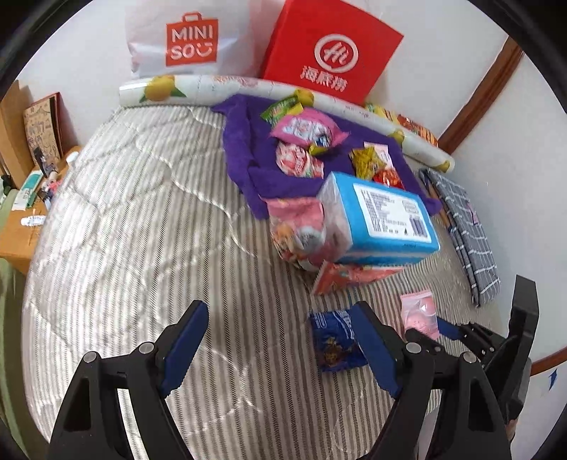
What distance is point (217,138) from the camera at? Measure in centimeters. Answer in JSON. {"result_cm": 28.1}
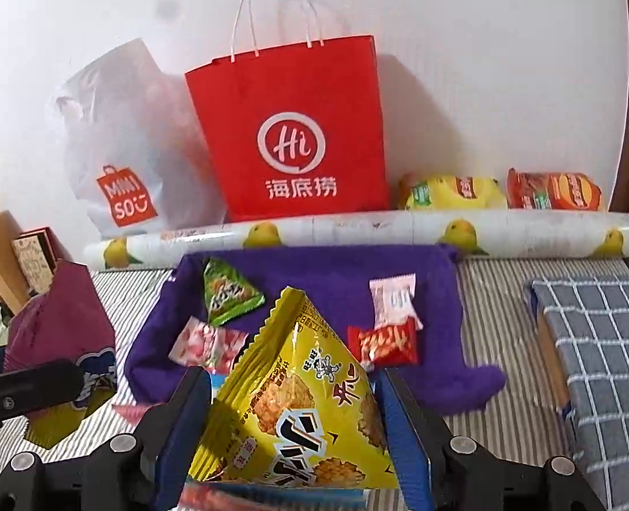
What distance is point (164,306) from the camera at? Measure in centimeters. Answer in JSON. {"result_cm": 39.9}
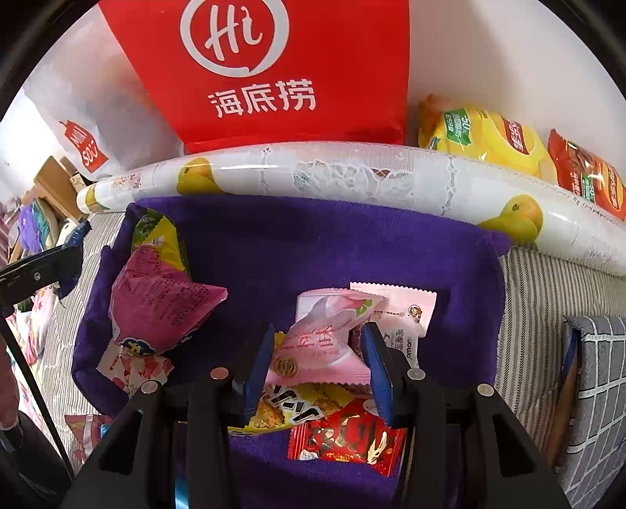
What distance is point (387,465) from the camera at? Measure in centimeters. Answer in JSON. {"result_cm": 9.7}
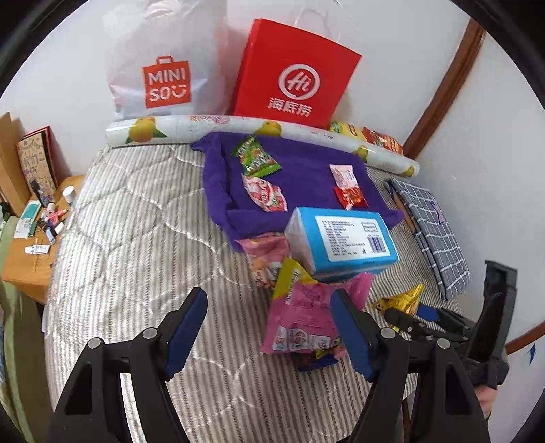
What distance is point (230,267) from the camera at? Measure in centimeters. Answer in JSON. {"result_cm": 25.2}
